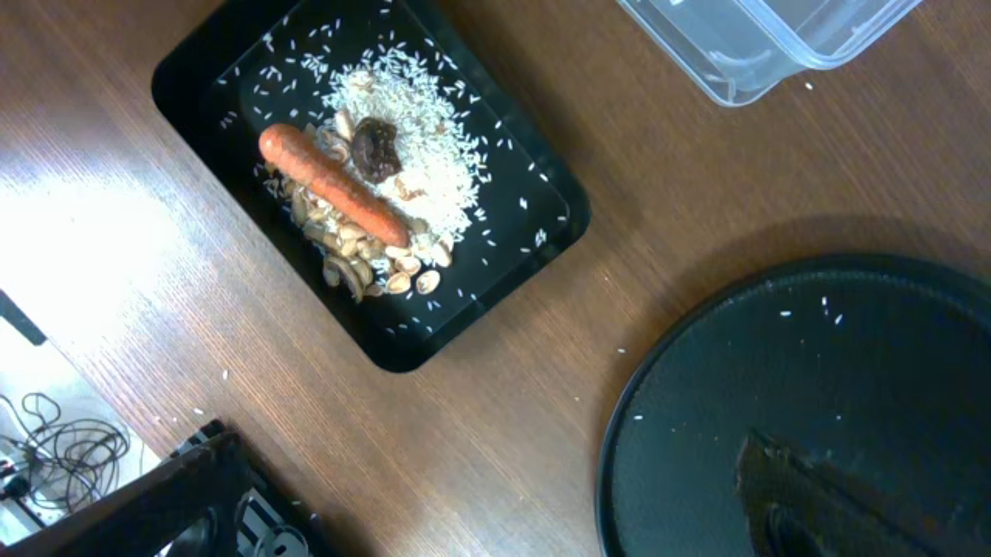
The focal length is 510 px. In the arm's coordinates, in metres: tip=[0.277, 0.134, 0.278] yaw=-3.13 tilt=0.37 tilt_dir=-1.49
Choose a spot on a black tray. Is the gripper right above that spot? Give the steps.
Black tray: pixel (205, 79)
Spot straight below the gripper: (506, 295)
Error right in the image ≈ -0.221 m
Error up in the image ≈ 0.156 m
Image right, in the arm's axes = (cos(yaw), sin(yaw)) = (cos(-3.13), sin(-3.13)) = (-1.000, -0.012)
Image up, in the arm's axes = (-sin(yaw), cos(yaw)) = (0.012, -1.000)
Move = error right × image right + error up × image up = -0.221 × (-1.000, -0.012) + 0.156 × (0.012, -1.000) = (0.223, -0.153) m
New position = tip + move = (0.277, 0.134) + (0.223, -0.153) = (0.500, -0.019) m
Distance to move = √(0.223² + (-0.153)²) = 0.270 m
Lined up (within 0.02 m)? 0.270 ≥ 0.02, so no
